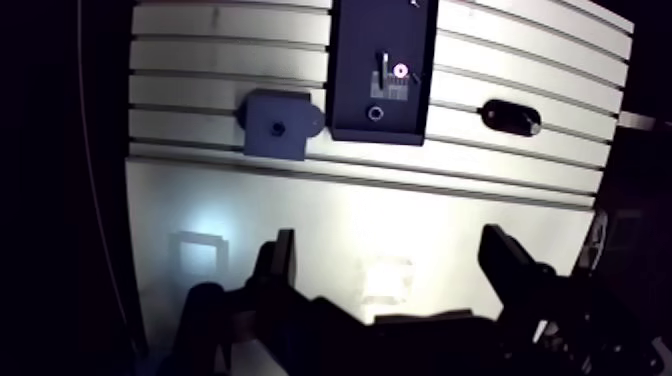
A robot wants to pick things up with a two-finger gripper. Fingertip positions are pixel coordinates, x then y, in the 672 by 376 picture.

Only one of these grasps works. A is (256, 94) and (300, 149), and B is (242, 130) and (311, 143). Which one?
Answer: B

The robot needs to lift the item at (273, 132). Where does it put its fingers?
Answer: [[243, 120], [314, 126]]

